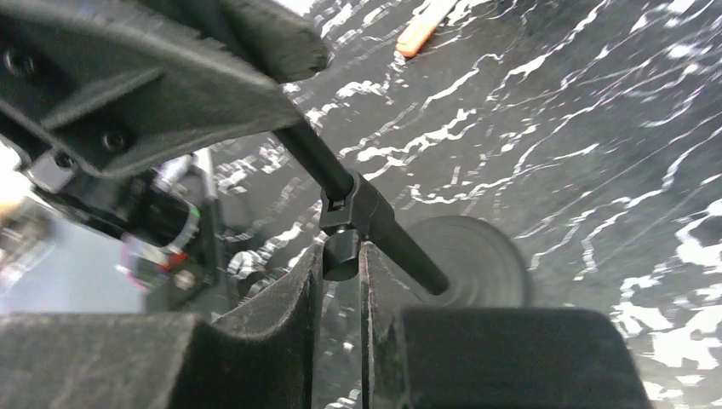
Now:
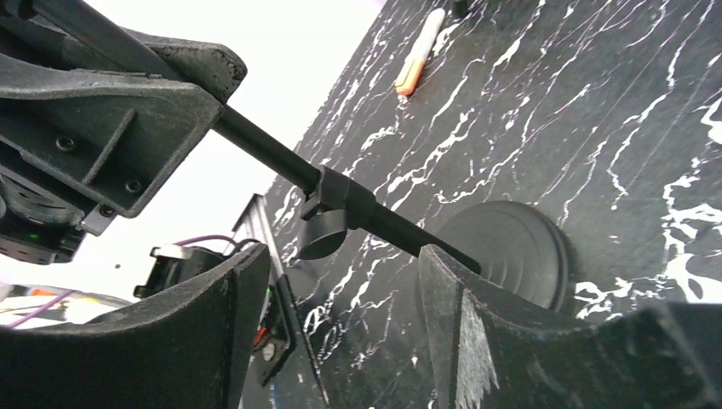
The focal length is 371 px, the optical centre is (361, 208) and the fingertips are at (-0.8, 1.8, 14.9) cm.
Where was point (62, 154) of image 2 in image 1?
[14, 80]
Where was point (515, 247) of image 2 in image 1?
[488, 278]
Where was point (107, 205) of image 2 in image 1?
[69, 156]
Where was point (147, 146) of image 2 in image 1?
[157, 108]
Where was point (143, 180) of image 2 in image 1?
[129, 135]
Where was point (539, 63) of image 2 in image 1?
[556, 95]
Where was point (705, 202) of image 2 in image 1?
[656, 307]
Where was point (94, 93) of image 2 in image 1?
[106, 37]
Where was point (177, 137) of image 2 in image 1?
[212, 120]
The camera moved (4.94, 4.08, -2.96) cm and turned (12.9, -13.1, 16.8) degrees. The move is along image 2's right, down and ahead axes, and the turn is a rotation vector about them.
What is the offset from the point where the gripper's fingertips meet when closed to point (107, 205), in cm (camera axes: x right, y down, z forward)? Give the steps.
Match in image 1: (69, 156)
Lens distortion: small
Corrected for the turn = (69, 156) rotated by (-12.9, 13.1, -16.8) degrees = (192, 306)
Disparity in y = 306 - 205 = 101 px
Pixels from centre = 306 - 208 = 98 px
Depth = (focal length · move down - pixels from centre · move ahead) / disparity = (371 · 4.08 - 98 · (-2.96)) / 101 = (1513.68 - (-290.08)) / 101 = 1803.76 / 101 = 17.9 cm
Right of the camera ≈ -12.5 cm
Down from the camera ≈ -0.1 cm
From the fingertips = (right, down, depth) - fingertips = (-12.5, -0.1, 17.9) - (-0.8, 1.8, 14.9) = (-11.7, -1.9, 3.0) cm
Would the fingertips close on that exact spot? no
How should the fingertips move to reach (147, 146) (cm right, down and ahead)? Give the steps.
Match in image 1: (157, 108)
Lens distortion: small
Corrected for the turn = (157, 108) rotated by (-12.9, 13.1, -16.8) degrees = (252, 242)
Disparity in x = 252 - 147 = 105 px
Pixels from centre = 252 - 361 = -109 px
Depth = (focal length · move right - pixels from centre · move ahead) / disparity = (371 · 4.94 - (-109) · (-2.96)) / 105 = (1832.74 - 322.64) / 105 = 1510.1 / 105 = 14.4 cm
Right of the camera = (x - centre x) · depth / focal length = (147 - 361) · 14.4 / 371 = -8.3 cm
Down from the camera = (y - centre y) · depth / focal length = (146 - 208) · 14.4 / 371 = -2.4 cm
From the fingertips = (right, down, depth) - fingertips = (-8.3, -2.4, 14.4) - (-0.8, 1.8, 14.9) = (-7.5, -4.2, -0.5) cm
Would the fingertips close on that exact spot? no
